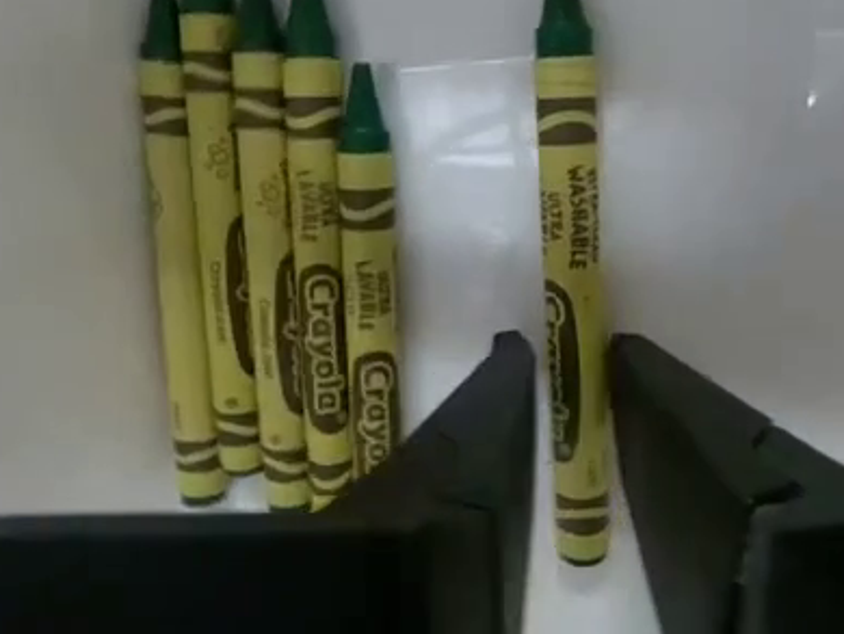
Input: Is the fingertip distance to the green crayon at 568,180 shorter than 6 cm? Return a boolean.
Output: True
